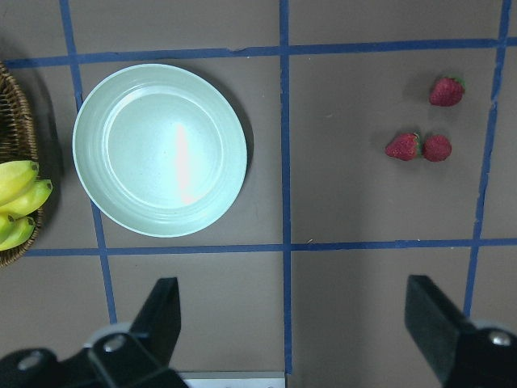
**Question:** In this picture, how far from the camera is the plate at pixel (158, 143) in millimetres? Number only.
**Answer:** 447

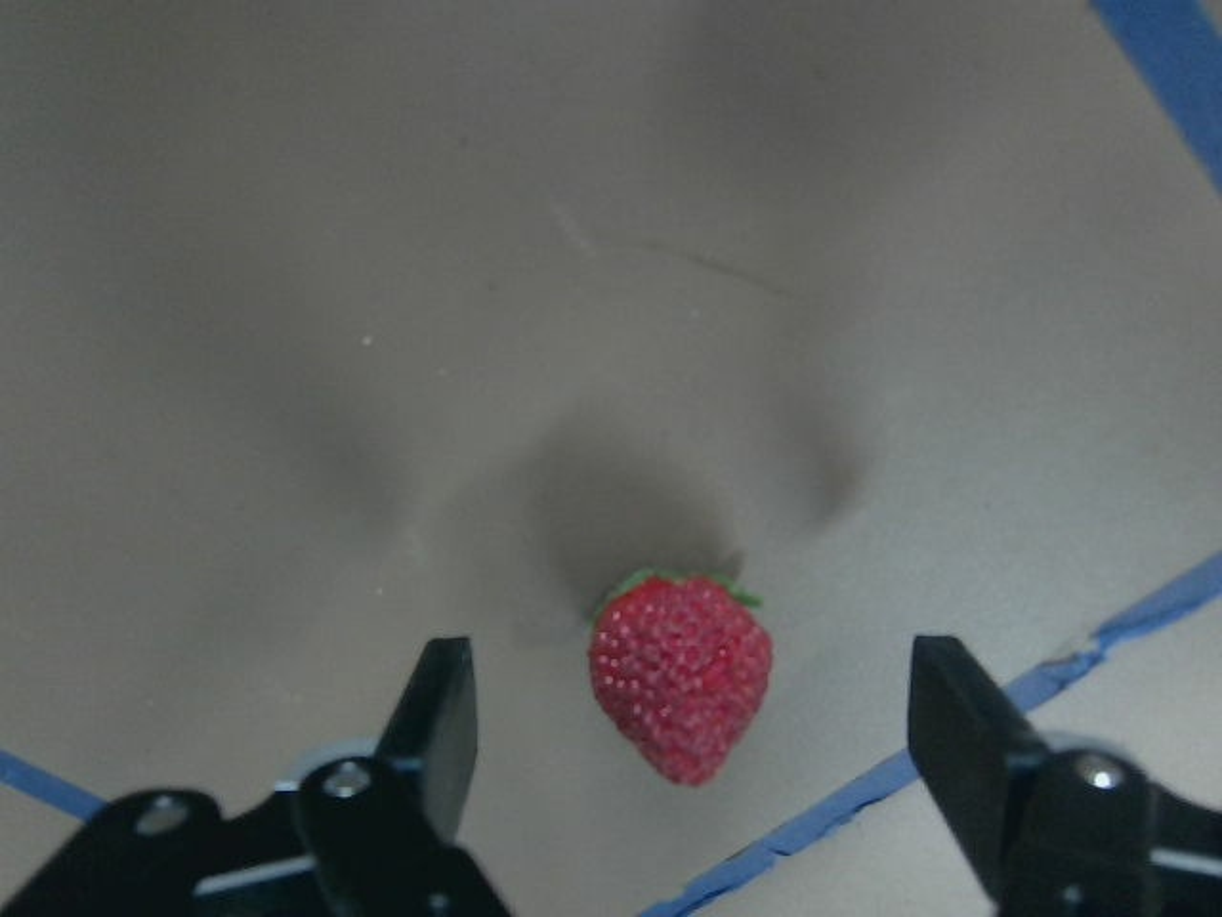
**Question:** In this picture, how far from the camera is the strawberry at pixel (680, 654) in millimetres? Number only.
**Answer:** 142

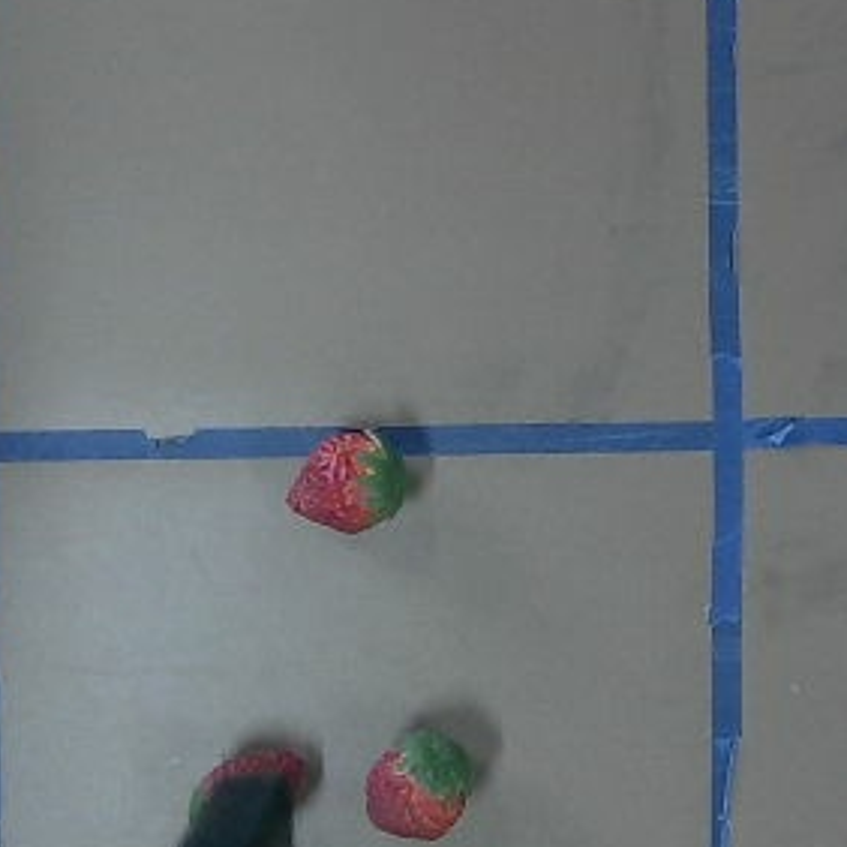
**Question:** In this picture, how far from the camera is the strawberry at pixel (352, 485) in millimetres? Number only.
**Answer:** 431

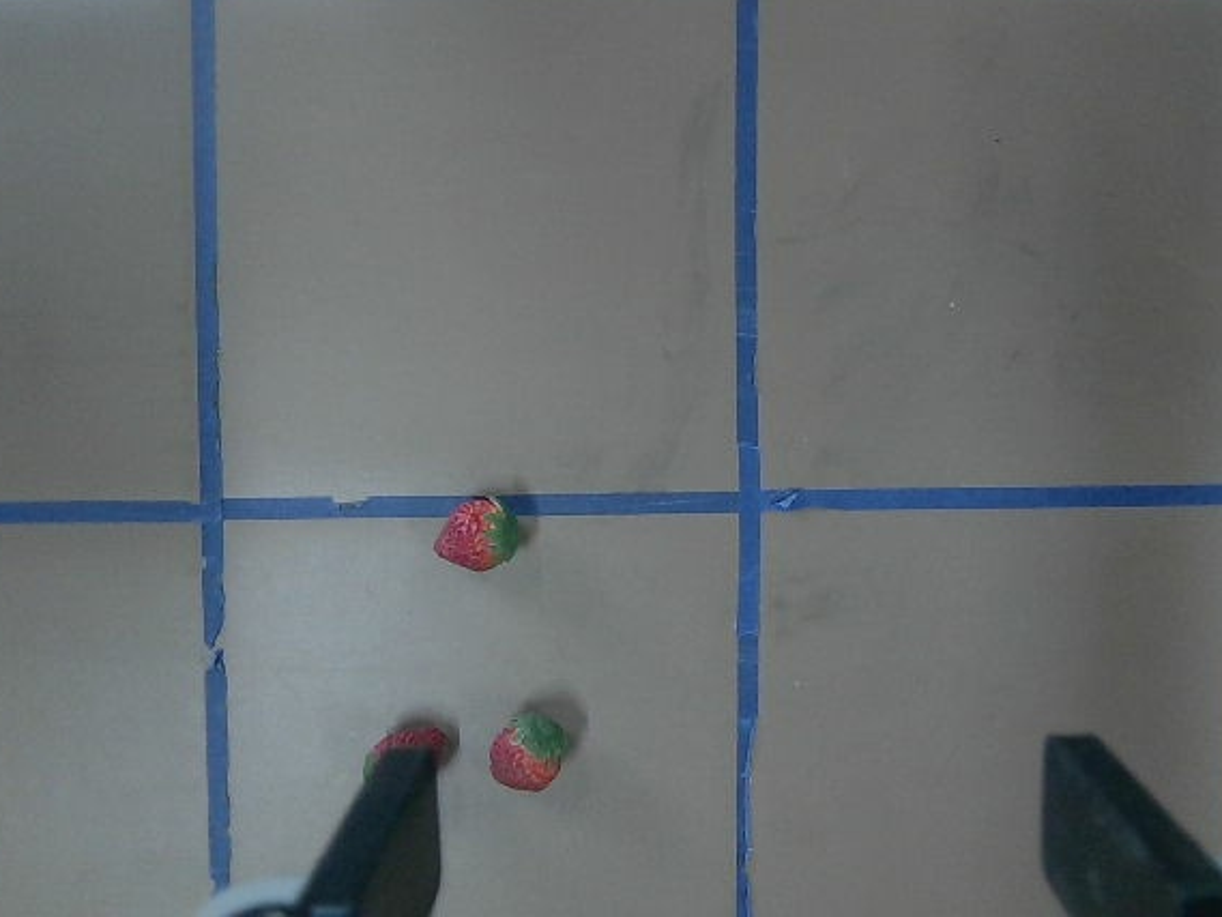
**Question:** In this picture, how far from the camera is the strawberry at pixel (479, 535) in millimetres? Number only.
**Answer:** 430

